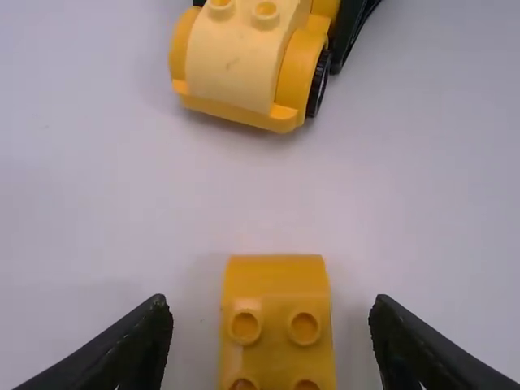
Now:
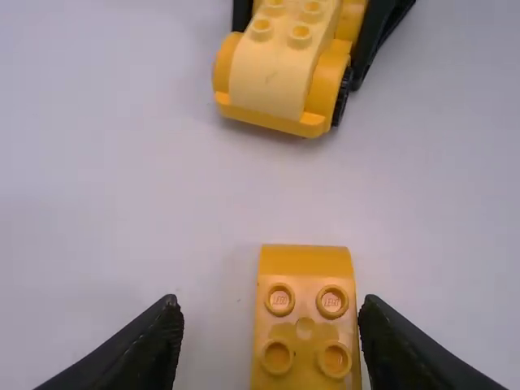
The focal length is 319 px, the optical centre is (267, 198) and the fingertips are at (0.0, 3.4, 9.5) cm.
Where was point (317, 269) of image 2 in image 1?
[285, 288]
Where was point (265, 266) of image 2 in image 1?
[231, 285]
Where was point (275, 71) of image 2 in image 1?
[238, 57]
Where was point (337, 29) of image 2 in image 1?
[314, 2]
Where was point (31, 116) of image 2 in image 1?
out of view
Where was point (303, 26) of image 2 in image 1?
[269, 2]
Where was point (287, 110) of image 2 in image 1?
[253, 101]
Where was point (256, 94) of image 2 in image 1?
[217, 83]
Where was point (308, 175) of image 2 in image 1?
[280, 174]
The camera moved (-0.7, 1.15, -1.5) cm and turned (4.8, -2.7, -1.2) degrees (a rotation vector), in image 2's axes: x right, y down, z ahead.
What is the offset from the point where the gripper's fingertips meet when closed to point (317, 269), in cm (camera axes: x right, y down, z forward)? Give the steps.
Match in image 1: (285, 288)
Lens distortion: small
With the camera's turn undone = (285, 288) rotated by (-4.8, 2.7, 1.2) degrees = (299, 319)
Parallax in y = 319 − 269 = 50 px
Pixels from centre = 319 − 198 = 121 px
Depth = (focal length × move down − pixels from centre × move ahead) ÷ parallax = (319 × 1.15 − 121 × (-1.5)) ÷ 50 = (366.85 − (-181.5)) ÷ 50 = 548.35 ÷ 50 = 11.0 cm
Right of the camera = (x − centre x) × depth ÷ focal length = (317 − 267) × 11.0 ÷ 319 = 1.7 cm
Down from the camera = (y − centre y) × depth ÷ focal length = (269 − 198) × 11.0 ÷ 319 = 2.4 cm
Offset = (right, down, depth) − fingertips = (1.7, 2.4, 11.0) − (0.0, 3.4, 9.5) = (1.7, -1.0, 1.5) cm
Is that point where the fingertips would close? no
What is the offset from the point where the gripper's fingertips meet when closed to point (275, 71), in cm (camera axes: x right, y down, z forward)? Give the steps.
Match in image 1: (238, 57)
Lens distortion: small
With the camera's turn undone = (238, 57) rotated by (-4.8, 2.7, 1.2) degrees = (256, 88)
Parallax in x = 256 − 275 = -19 px
Pixels from centre = 256 − 267 = -11 px
Depth = (focal length × move right − pixels from centre × move ahead) ÷ parallax = (319 × (-0.7) − (-11) × (-1.5)) ÷ (-19) = (-223.3 − 16.5) ÷ (-19) = -239.8 ÷ (-19) = 12.6 cm
Right of the camera = (x − centre x) × depth ÷ focal length = (275 − 267) × 12.6 ÷ 319 = 0.3 cm
Down from the camera = (y − centre y) × depth ÷ focal length = (71 − 198) × 12.6 ÷ 319 = -5.0 cm
Offset = (right, down, depth) − fingertips = (0.3, -5.0, 12.6) − (0.0, 3.4, 9.5) = (0.3, -8.4, 3.1) cm
Is that point where the fingertips would close? no
